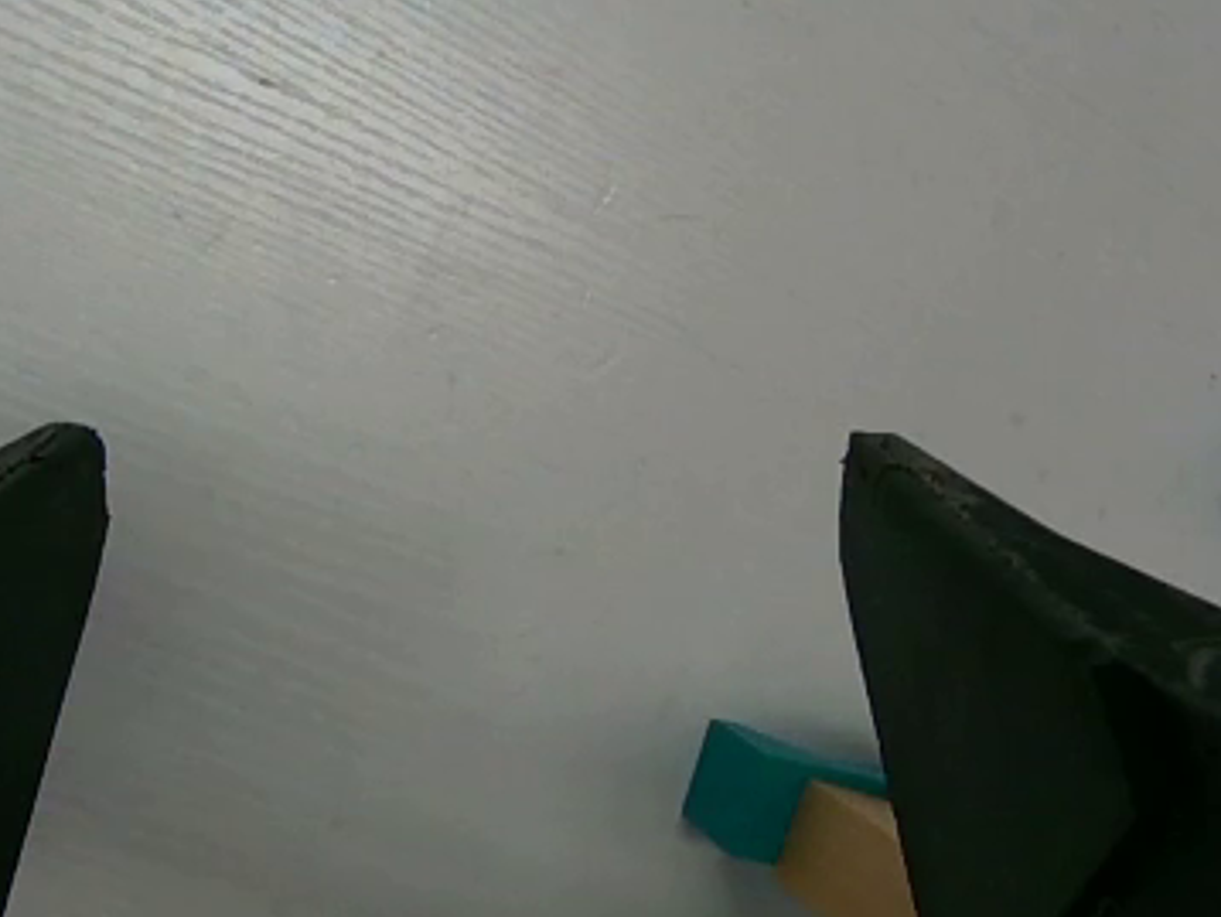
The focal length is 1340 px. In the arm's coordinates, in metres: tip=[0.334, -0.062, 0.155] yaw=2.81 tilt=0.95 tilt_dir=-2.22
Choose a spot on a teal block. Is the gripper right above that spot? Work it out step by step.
Teal block: pixel (748, 782)
Going straight down, the gripper lands at: (218, 389)
Gap right in the picture ≈ 0.117 m
Gap up in the picture ≈ -0.092 m
Picture right, in the arm's axes = (cos(yaw), sin(yaw)) = (cos(2.81), sin(2.81)) = (-0.946, 0.326)
Picture up, in the arm's axes = (-sin(yaw), cos(yaw)) = (-0.326, -0.946)
Move = gap right * picture right + gap up * picture up = 0.117 * (-0.946, 0.326) + (-0.092) * (-0.326, -0.946) = (-0.081, 0.125) m
Target = tip + move = (0.334, -0.062) + (-0.081, 0.125) = (0.253, 0.063) m
Distance to move = sqrt((-0.081)^2 + 0.125^2) = 0.149 m
Lined up (within 0.02 m)? 0.149 >= 0.02, so no
